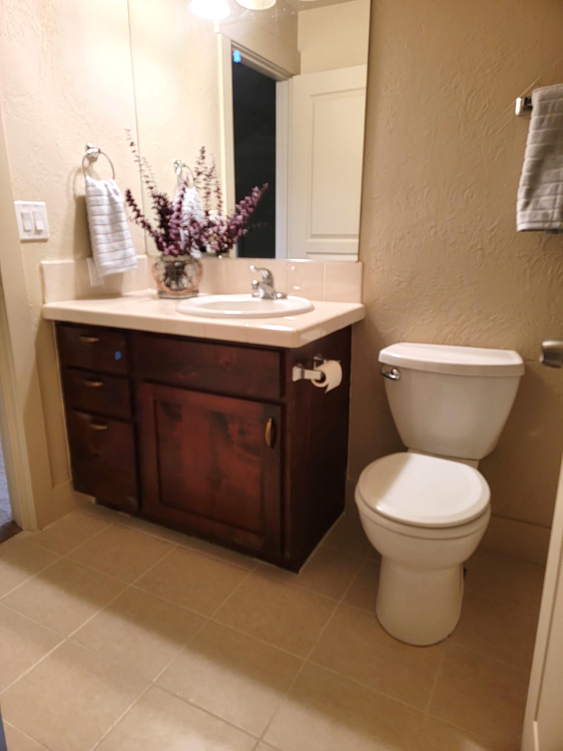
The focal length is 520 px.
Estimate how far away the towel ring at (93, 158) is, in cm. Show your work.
Opposite edges: (86, 144), (115, 179)
True size ~ 18.2 cm
Size in pixels = sqrt((115 - 86)**2 + (179 - 144)**2) = 45 px
Depth = focal length * true size / size in pixels = 520 * 18.2 / 45 = 210.3 cm
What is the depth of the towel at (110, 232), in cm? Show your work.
Opposite edges: (88, 176), (107, 275)
True size ~ 40.6 cm
Size in pixels = sqrt((107 - 88)**2 + (275 - 176)**2) = 101 px
Depth = focal length * true size / size in pixels = 520 * 40.6 / 101 = 209.0 cm
